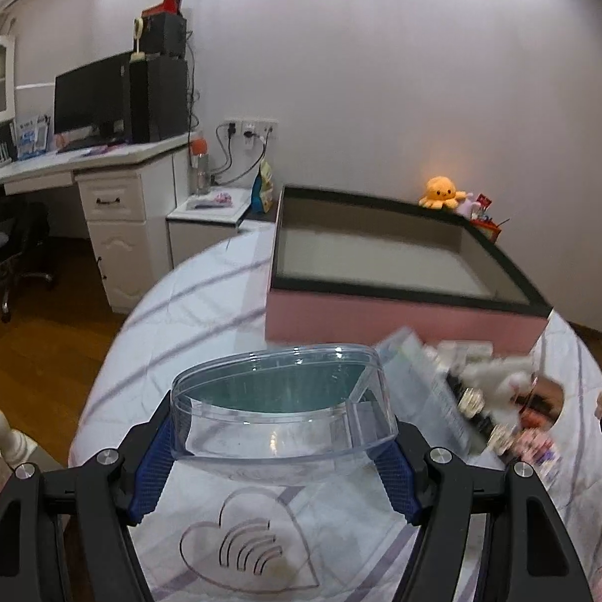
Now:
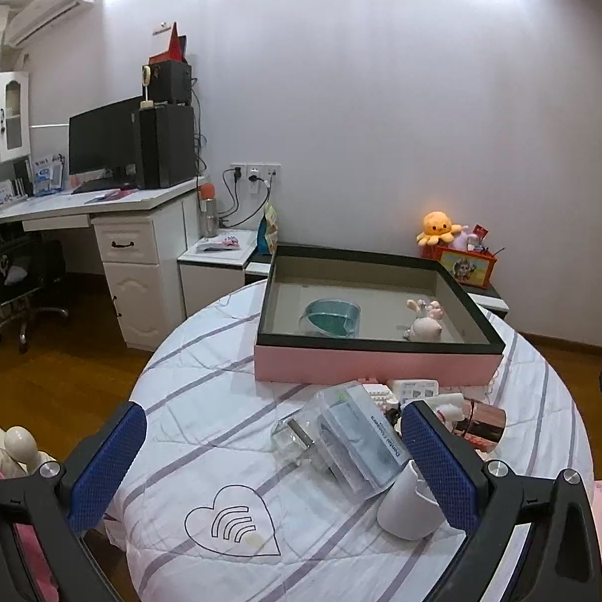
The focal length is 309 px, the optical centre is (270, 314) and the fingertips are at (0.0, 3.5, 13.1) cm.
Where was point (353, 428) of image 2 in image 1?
[409, 397]
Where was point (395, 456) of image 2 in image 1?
[459, 435]
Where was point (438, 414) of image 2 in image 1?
[512, 384]
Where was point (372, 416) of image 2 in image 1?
[433, 381]
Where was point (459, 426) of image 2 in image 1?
[521, 400]
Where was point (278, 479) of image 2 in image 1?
[308, 480]
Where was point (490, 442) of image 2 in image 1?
[547, 420]
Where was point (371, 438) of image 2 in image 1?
[431, 411]
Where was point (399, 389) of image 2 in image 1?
[448, 353]
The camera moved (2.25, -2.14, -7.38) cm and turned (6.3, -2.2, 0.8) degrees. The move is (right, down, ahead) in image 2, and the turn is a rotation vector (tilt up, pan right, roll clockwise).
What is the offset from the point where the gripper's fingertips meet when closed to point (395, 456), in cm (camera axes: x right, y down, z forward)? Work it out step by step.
In image 1: (459, 435)
Lens distortion: too large to triangulate
Depth by eye ≈ 20.0 cm
Right of the camera ≈ 9.4 cm
Down from the camera ≈ 10.7 cm
From the fingertips = (right, down, depth) - fingertips = (9.4, 10.7, 20.0) - (0.0, 3.5, 13.1) = (9.4, 7.2, 6.9) cm
If I closed now, would that point be between the fingertips? no
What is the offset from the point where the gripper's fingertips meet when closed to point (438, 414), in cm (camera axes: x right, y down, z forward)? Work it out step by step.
In image 1: (512, 384)
Lens distortion: too large to triangulate
Depth by eye ≈ 20.4 cm
Right of the camera ≈ 13.0 cm
Down from the camera ≈ 7.8 cm
From the fingertips = (right, down, depth) - fingertips = (13.0, 7.8, 20.4) - (0.0, 3.5, 13.1) = (13.0, 4.3, 7.3) cm
If I closed now, would that point be between the fingertips? no
